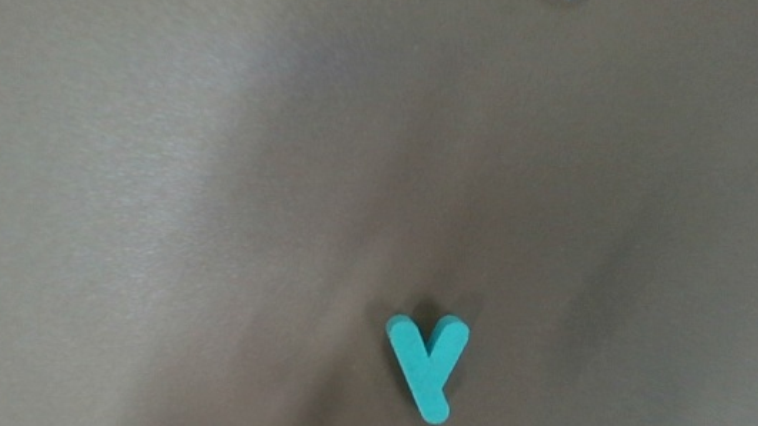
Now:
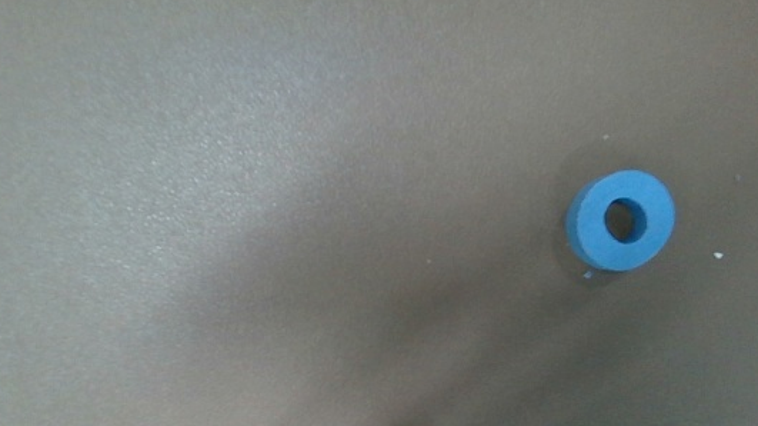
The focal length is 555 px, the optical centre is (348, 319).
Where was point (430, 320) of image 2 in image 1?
[439, 103]
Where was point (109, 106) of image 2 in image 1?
[68, 28]
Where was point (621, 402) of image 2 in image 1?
[645, 104]
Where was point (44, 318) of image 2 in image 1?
[101, 251]
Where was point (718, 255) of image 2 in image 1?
out of view
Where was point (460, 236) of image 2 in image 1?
[435, 9]
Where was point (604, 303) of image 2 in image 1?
[594, 15]
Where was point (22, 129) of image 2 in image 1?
[3, 85]
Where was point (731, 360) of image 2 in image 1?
[738, 16]
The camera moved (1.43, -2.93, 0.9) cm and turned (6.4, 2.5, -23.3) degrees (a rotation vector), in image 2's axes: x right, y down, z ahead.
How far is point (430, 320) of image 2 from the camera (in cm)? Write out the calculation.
Same point in image 1: (439, 103)
Lens distortion: small
Corrected for the turn = (439, 103) rotated by (-6.4, -2.5, 23.3) degrees = (475, 218)
Shift in y = 218 - 320 = -102 px
Pixels from centre = 218 - 319 = -101 px
Depth = (focal length * move down - pixels from centre * move ahead) / shift = (555 * (-2.93) - (-101) * 0.9) / (-102) = (-1626.15 - (-90.9)) / (-102) = -1535.25 / (-102) = 15.1 cm
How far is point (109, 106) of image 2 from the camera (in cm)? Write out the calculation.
Same point in image 1: (68, 28)
Lens distortion: small
Corrected for the turn = (68, 28) rotated by (-6.4, -2.5, 23.3) degrees = (177, 11)
Shift in y = 11 - 106 = -95 px
Pixels from centre = 11 - 319 = -308 px
Depth = (focal length * move down - pixels from centre * move ahead) / shift = (555 * (-2.93) - (-308) * 0.9) / (-95) = (-1626.15 - (-277.2)) / (-95) = -1348.95 / (-95) = 14.2 cm
